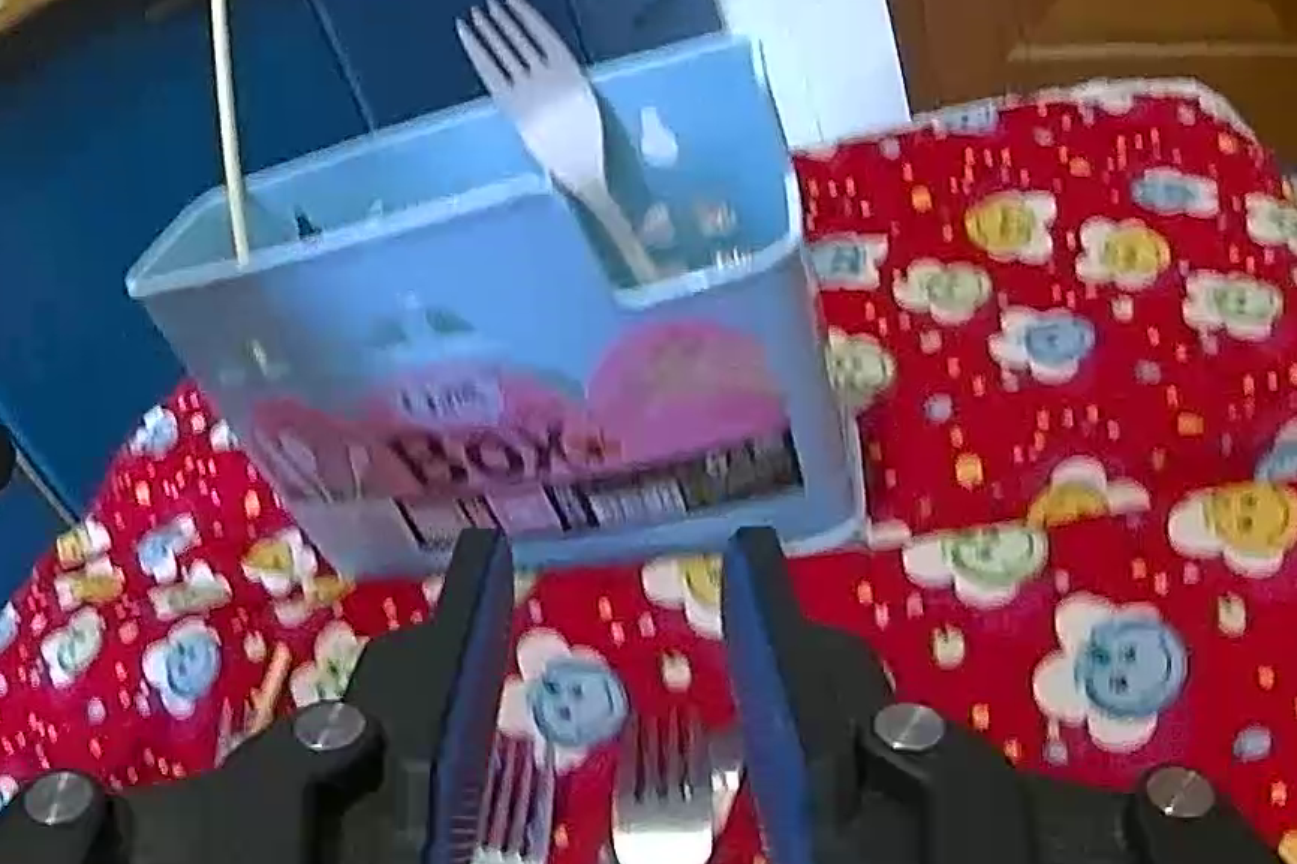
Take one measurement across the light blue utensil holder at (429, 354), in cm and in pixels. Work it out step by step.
Real size ~ 14.1 cm
Edges: (431, 117), (547, 565)
Apparent size = sqrt((547 - 431)**2 + (565 - 117)**2) = 463 px
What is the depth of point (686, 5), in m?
1.391
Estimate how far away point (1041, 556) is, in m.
0.217
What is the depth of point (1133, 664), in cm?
18.5
